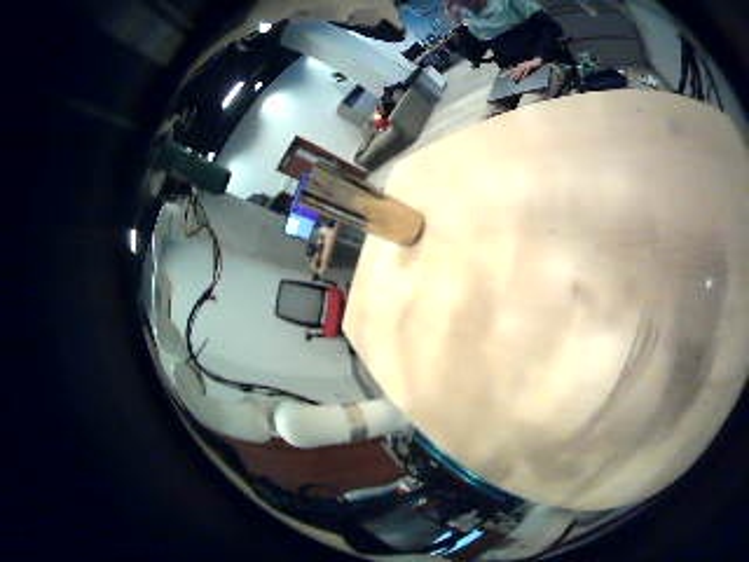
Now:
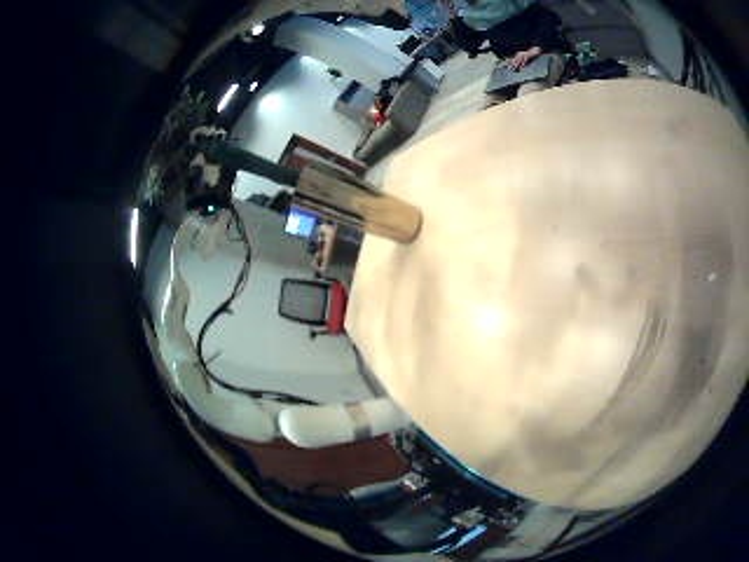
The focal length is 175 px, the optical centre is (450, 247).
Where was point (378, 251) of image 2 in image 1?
[378, 253]
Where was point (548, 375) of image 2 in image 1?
[547, 376]
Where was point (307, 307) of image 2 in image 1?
[304, 309]
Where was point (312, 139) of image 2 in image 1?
[314, 141]
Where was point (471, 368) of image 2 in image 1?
[470, 370]
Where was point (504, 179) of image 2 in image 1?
[504, 185]
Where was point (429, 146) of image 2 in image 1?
[431, 152]
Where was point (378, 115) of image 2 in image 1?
[380, 121]
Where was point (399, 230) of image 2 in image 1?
[400, 233]
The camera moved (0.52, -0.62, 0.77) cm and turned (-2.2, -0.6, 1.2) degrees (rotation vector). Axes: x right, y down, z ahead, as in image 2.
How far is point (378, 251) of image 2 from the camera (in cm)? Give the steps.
Match in image 1: (378, 253)
Lens distortion: small
Corrected for the turn = (378, 253) rotated by (2.2, 0.6, -1.2) degrees = (380, 248)
Shift in y = 248 - 251 = -3 px, too small to triangulate
Depth by eye ≈ 55.0 cm
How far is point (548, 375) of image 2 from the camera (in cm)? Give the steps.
Match in image 1: (547, 376)
Lens distortion: too large to triangulate
Depth by eye ≈ 16.7 cm
